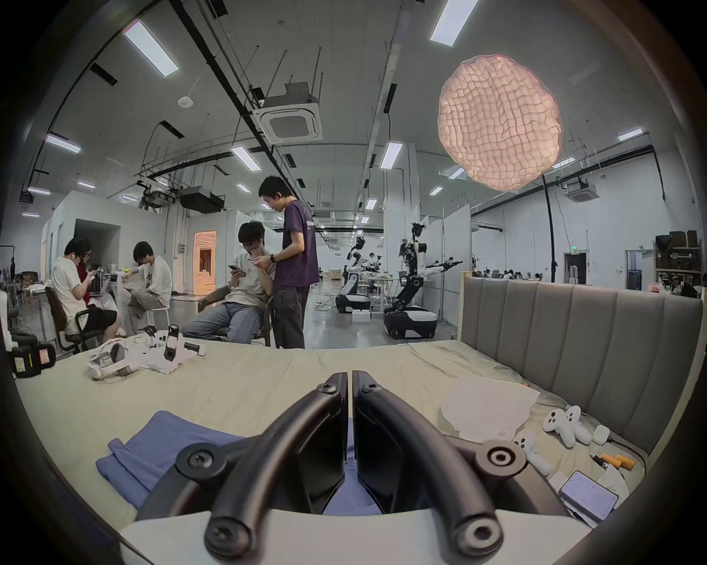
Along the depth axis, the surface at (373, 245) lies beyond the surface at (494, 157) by 6.37 meters.
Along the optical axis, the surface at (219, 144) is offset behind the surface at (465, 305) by 3.16 meters.
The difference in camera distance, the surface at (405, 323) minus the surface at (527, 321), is 1.93 meters.
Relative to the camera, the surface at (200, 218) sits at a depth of 5.97 meters.
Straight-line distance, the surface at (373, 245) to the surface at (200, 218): 6.43 meters.
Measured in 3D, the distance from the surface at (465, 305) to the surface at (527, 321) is 0.43 meters.
